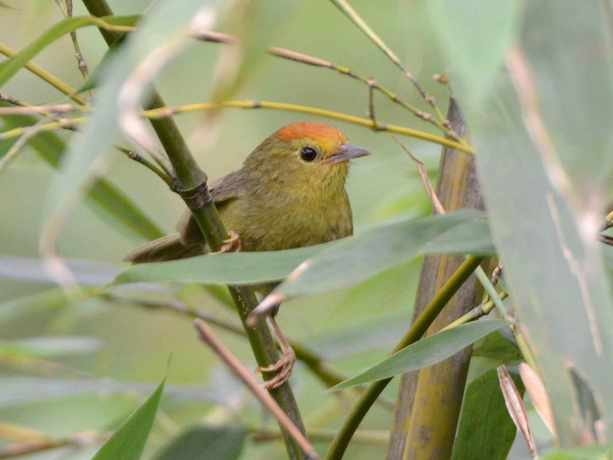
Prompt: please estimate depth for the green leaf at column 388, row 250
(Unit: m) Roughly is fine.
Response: 0.28 m.

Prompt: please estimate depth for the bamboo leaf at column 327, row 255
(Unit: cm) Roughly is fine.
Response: 27 cm.

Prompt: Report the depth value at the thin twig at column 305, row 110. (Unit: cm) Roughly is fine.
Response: 33 cm.

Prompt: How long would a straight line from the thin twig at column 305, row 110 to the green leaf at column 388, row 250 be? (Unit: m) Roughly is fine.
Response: 0.07 m.

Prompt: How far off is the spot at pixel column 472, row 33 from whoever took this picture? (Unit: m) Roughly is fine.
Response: 0.23 m.

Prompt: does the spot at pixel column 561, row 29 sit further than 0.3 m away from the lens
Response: No.

